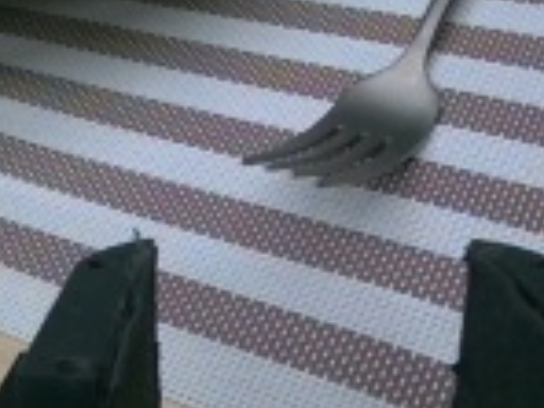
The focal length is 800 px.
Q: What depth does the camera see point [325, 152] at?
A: 17.8 cm.
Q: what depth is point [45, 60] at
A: 22.2 cm.
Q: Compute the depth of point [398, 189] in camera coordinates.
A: 17.4 cm.
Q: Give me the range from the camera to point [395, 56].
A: 20.0 cm.
